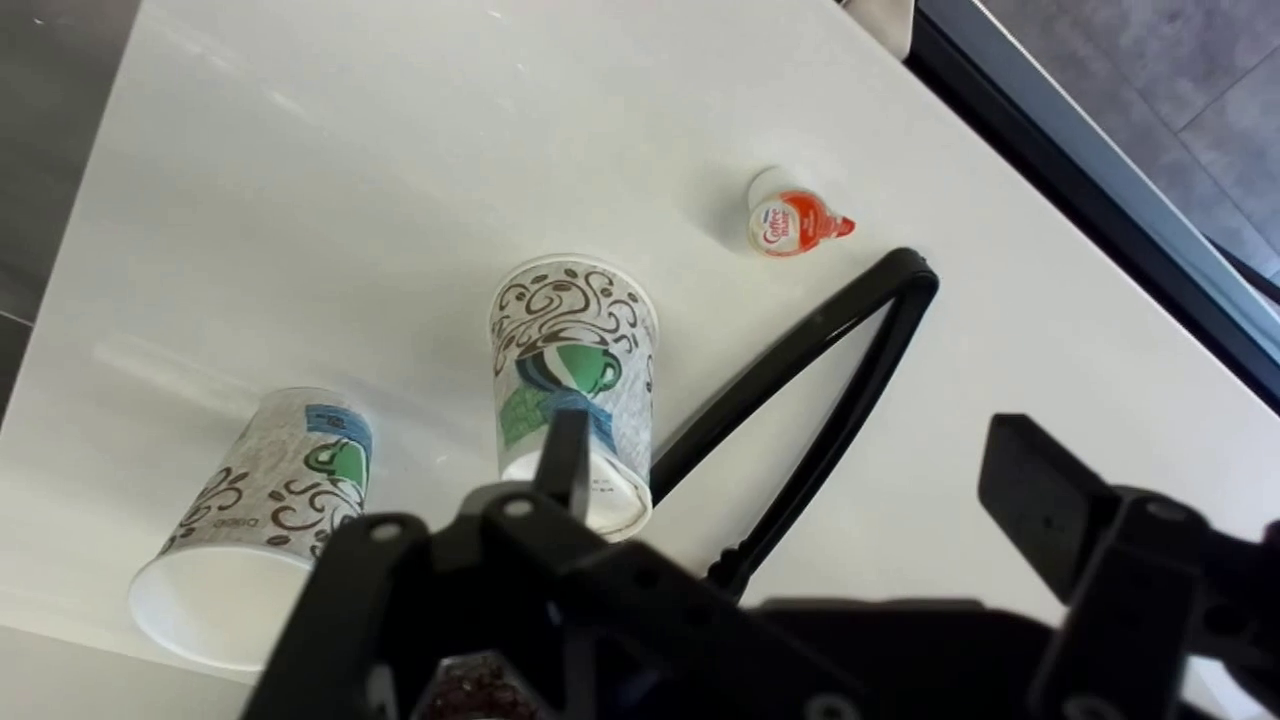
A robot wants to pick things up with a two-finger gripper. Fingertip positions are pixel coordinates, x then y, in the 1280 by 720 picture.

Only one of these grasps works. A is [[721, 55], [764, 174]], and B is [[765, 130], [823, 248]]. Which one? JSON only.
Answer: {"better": "B", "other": "finger_hits_object"}

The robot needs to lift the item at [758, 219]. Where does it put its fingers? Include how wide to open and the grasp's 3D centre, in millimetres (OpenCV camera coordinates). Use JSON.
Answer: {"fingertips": [[715, 250], [856, 153]], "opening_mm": 75, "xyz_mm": [63, -72, 331]}

